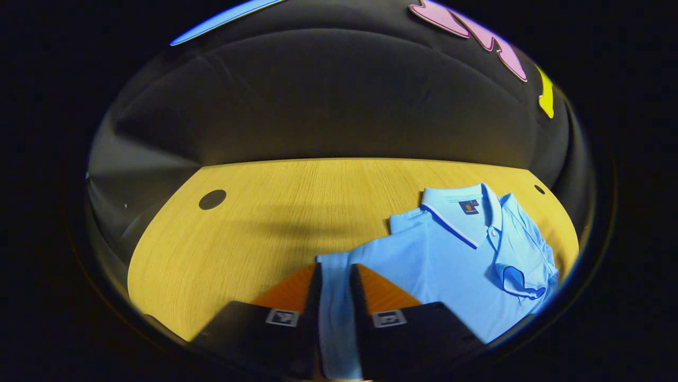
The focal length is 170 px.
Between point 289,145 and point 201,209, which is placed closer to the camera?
point 201,209

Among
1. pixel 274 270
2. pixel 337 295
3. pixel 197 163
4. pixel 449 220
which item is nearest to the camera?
pixel 337 295

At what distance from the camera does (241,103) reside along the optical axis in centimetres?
19.2

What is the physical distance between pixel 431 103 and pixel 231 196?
362mm

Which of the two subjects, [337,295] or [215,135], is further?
[215,135]

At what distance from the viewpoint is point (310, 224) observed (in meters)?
0.202

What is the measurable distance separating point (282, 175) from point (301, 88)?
0.166 metres

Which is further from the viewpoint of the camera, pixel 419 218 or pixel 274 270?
pixel 419 218

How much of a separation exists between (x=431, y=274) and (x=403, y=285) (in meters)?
0.039

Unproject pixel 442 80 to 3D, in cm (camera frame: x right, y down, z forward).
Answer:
(15.4, -18.9, 15.9)

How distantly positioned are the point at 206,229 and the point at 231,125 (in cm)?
19.6

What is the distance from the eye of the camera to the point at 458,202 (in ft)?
0.725

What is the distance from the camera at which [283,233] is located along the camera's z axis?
0.191m

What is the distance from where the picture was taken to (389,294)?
0.087 meters

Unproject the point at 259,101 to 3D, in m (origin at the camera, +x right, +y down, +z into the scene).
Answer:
(-0.116, -0.154, 0.196)

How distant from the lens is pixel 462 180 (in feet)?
0.900

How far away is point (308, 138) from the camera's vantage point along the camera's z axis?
0.271m

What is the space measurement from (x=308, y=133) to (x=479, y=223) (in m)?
0.316

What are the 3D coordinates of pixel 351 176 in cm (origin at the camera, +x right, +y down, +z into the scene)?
(2.2, -3.1, 27.7)

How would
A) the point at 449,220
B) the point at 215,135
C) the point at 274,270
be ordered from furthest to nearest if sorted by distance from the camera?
1. the point at 215,135
2. the point at 449,220
3. the point at 274,270

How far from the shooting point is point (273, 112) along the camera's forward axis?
0.218 m

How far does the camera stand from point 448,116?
0.220 m

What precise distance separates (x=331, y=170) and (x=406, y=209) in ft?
0.480
